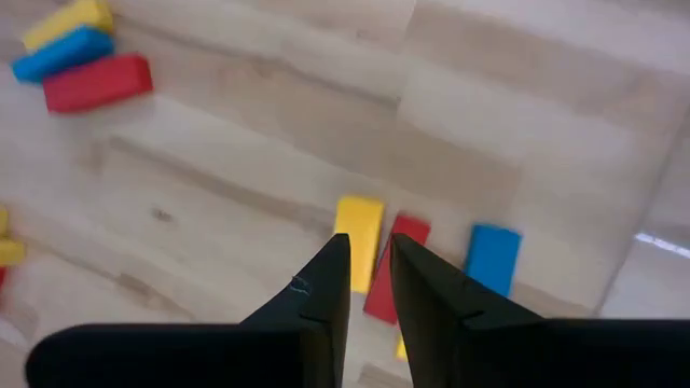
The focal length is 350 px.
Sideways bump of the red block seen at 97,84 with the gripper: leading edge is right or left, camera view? left
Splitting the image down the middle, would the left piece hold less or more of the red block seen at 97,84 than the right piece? more
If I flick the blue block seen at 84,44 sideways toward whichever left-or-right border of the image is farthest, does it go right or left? right
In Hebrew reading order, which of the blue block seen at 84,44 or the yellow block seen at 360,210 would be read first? the yellow block
